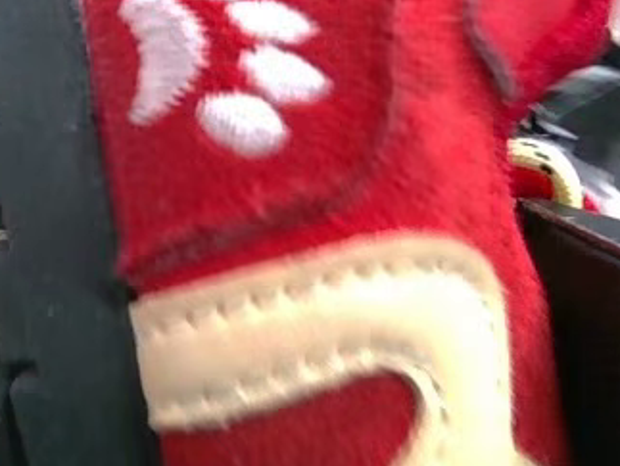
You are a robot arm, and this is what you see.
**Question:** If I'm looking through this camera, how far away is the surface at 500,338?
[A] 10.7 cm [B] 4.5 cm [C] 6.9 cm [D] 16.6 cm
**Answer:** C

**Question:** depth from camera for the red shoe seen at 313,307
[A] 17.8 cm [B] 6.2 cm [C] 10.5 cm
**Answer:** B

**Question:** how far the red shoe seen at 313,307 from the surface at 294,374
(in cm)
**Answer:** 0.6 cm

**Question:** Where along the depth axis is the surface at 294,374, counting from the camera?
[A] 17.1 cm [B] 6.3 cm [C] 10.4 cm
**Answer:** B

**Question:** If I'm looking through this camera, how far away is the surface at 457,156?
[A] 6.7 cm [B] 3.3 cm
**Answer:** A

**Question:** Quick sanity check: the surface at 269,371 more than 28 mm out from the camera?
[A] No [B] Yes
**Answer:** B

